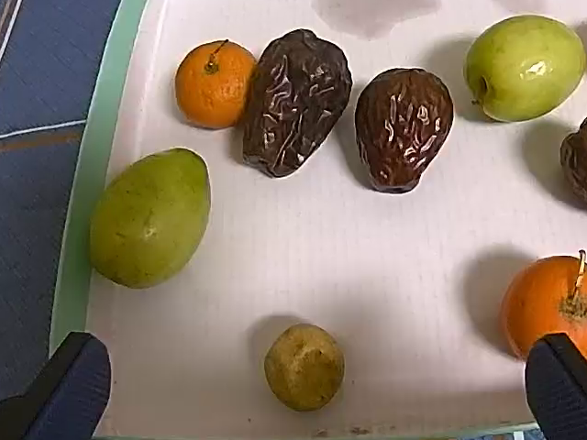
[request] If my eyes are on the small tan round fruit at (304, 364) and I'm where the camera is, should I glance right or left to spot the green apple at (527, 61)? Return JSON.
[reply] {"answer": "right"}
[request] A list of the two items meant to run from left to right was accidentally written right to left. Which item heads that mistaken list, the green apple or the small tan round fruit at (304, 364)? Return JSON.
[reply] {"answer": "the green apple"}
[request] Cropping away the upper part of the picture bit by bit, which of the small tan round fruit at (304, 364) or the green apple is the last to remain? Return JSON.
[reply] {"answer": "the small tan round fruit"}
